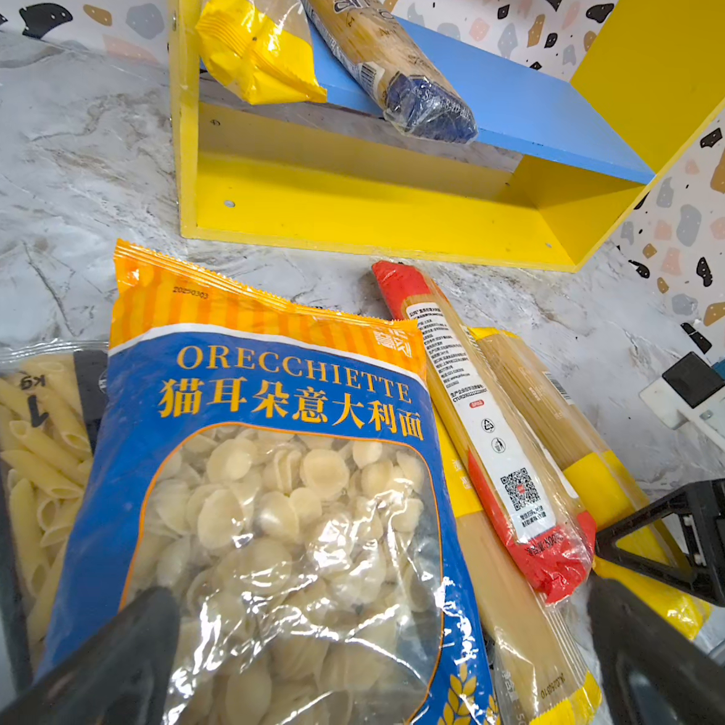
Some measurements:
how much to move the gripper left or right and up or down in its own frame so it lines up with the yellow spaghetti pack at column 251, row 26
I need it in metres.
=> Left by 0.071 m, then up by 0.146 m
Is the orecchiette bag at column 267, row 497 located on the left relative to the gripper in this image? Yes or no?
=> Yes
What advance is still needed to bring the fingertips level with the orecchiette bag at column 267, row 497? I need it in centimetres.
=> About 7.1 cm
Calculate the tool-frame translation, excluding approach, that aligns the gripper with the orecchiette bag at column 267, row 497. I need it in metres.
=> Left by 0.047 m, then down by 0.030 m
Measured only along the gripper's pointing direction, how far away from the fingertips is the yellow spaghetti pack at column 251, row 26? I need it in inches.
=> About 9.0 in
